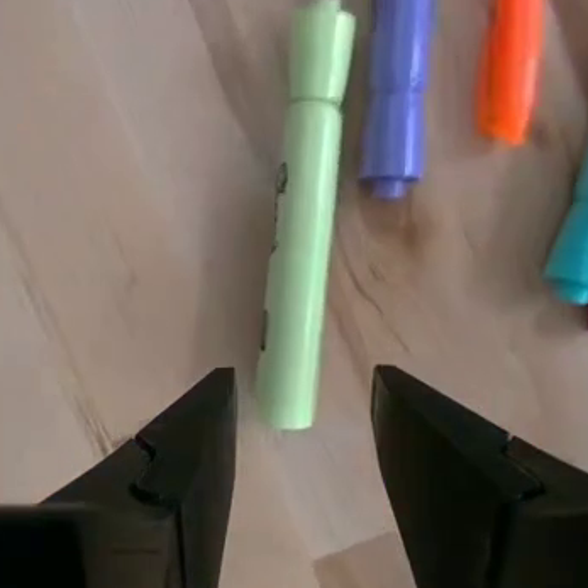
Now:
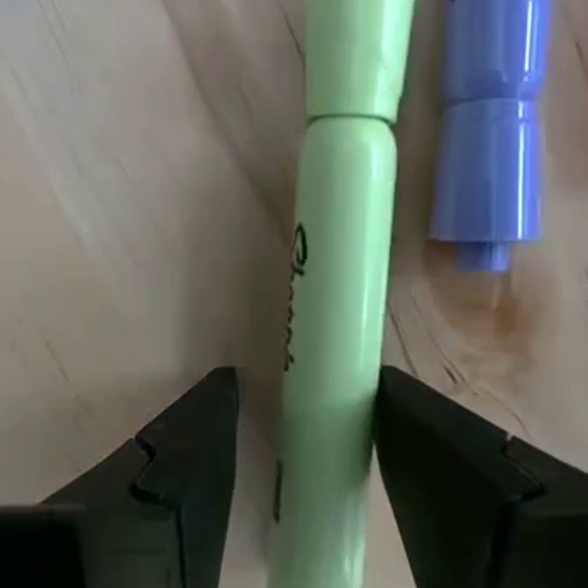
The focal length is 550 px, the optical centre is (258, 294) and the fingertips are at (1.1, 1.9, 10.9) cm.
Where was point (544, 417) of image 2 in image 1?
[435, 305]
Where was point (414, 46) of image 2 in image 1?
[356, 61]
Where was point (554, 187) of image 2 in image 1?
[439, 152]
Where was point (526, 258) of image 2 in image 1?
[420, 197]
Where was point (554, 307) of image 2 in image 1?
[439, 231]
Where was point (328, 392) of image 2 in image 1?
[295, 273]
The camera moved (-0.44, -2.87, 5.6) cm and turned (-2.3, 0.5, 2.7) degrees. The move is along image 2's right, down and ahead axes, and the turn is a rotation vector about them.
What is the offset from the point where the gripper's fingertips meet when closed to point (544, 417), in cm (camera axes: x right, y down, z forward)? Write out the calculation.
Same point in image 1: (435, 305)
Lens distortion: small
With the camera's turn undone = (435, 305) rotated by (2.3, -0.5, -2.7) degrees = (430, 275)
Parallax in y = 275 - 417 = -142 px
Pixels from centre = 275 - 294 = -19 px
Depth = (focal length * move down - pixels from centre * move ahead) / parallax = (550 * (-2.87) - (-19) * 5.6) / (-142) = (-1578.5 - (-106.4)) / (-142) = -1472.1 / (-142) = 10.4 cm
Right of the camera = (x - centre x) * depth / focal length = (544 - 258) * 10.4 / 550 = 5.4 cm
Down from the camera = (y - centre y) * depth / focal length = (417 - 294) * 10.4 / 550 = 2.3 cm
From the fingertips = (right, down, depth) - fingertips = (5.4, 2.3, 10.4) - (1.1, 1.9, 10.9) = (4.3, 0.4, -0.5) cm
Between the fingers? maybe
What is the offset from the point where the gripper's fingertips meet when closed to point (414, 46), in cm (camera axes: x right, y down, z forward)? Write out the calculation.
Same point in image 1: (356, 61)
Lens distortion: small
With the camera's turn undone = (356, 61) rotated by (2.3, -0.5, -2.7) degrees = (341, 31)
Parallax in x = 341 - 414 = -73 px
Pixels from centre = 341 - 258 = 83 px
Depth = (focal length * move right - pixels from centre * move ahead) / parallax = (550 * (-0.44) - 83 * 5.6) / (-73) = (-242 - 464.8) / (-73) = -706.8 / (-73) = 9.7 cm
Right of the camera = (x - centre x) * depth / focal length = (414 - 258) * 9.7 / 550 = 2.8 cm
Down from the camera = (y - centre y) * depth / focal length = (46 - 294) * 9.7 / 550 = -4.4 cm
From the fingertips = (right, down, depth) - fingertips = (2.8, -4.4, 9.7) - (1.1, 1.9, 10.9) = (1.7, -6.3, -1.2) cm
Between the fingers? no
